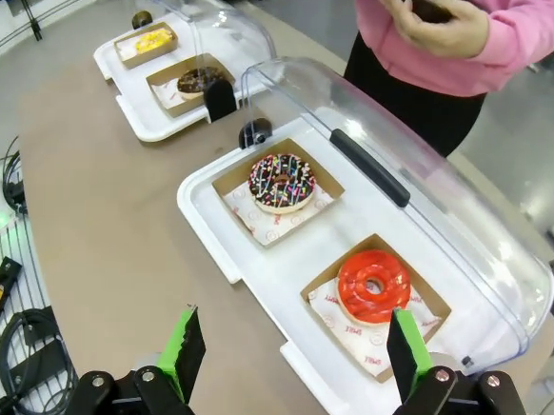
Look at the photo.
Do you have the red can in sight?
No
What's the depth of the dark sprinkled donut at pixel (280, 181) in this frame in inches?
19.0 inches
Depth-wise, the red-glazed donut or point (461, 24): which comes first?
Point (461, 24)
